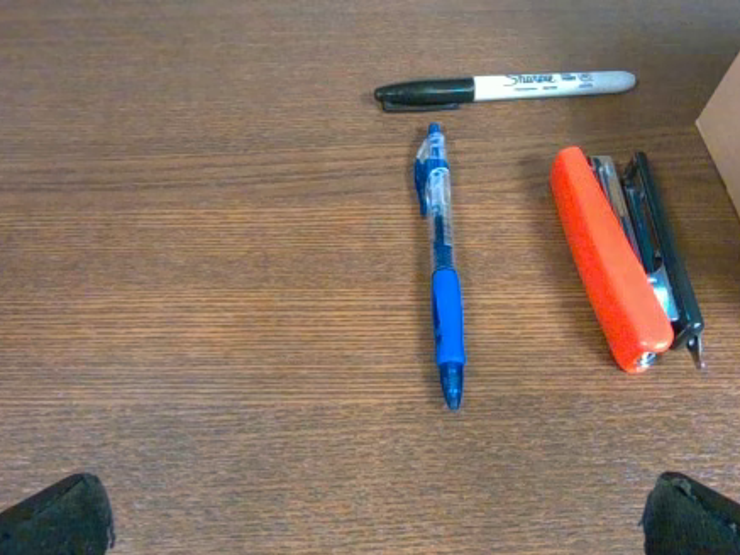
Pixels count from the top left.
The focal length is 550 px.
my fingertips and the round blue plastic pen located at x=442, y=273, less than 20 cm apart? (yes/no)
Yes.

